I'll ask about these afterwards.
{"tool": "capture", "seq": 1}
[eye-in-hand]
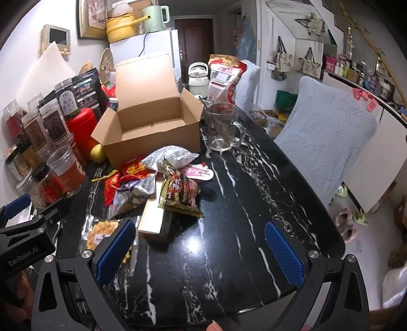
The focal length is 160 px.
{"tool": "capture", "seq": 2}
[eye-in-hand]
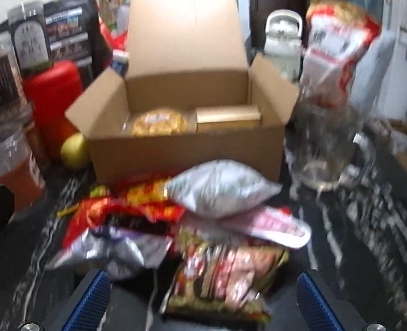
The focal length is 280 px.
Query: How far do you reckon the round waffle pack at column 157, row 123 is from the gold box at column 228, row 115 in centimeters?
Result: around 11.5 centimetres
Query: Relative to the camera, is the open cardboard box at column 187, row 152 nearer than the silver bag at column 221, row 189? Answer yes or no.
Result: no
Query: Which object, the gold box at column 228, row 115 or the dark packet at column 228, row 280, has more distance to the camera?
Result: the gold box
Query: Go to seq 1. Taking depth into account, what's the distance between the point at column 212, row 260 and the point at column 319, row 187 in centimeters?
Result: around 56.4 centimetres
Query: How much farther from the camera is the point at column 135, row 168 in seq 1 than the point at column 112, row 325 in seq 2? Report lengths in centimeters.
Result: 12.1 centimetres
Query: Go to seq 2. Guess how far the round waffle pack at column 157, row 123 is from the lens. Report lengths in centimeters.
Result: around 44.9 centimetres
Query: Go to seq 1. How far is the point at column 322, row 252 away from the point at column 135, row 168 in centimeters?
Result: around 41.7 centimetres
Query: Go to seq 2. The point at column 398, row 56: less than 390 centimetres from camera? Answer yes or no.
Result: yes
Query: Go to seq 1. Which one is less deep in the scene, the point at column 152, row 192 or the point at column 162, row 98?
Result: the point at column 152, row 192
